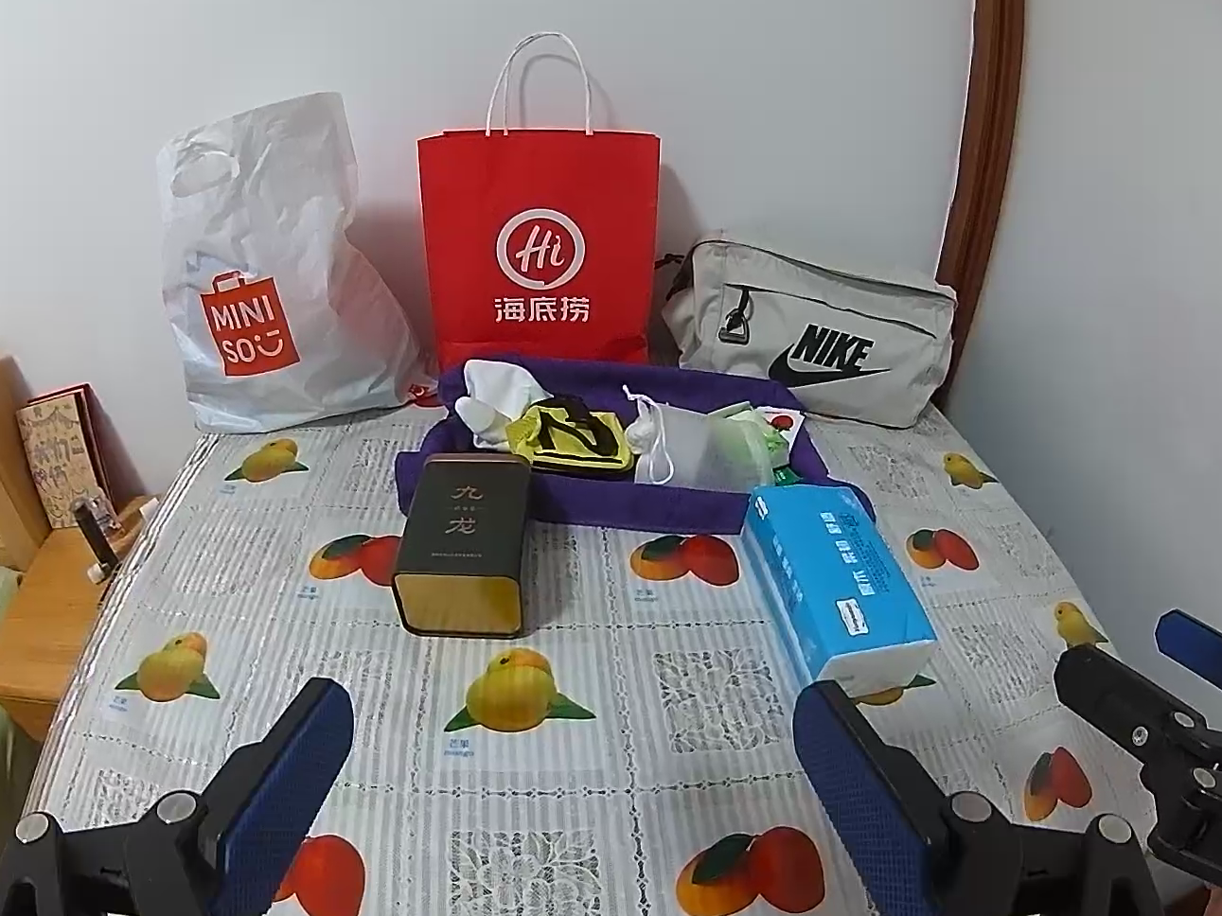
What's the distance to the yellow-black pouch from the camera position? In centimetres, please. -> 48 centimetres.
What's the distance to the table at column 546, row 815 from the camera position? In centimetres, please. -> 29 centimetres.
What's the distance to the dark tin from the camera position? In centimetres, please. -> 35 centimetres.
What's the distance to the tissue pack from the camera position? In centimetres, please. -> 34 centimetres.
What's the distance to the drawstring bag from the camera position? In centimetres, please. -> 47 centimetres.
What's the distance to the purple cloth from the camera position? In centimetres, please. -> 45 centimetres.
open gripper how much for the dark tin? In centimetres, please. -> 8 centimetres.
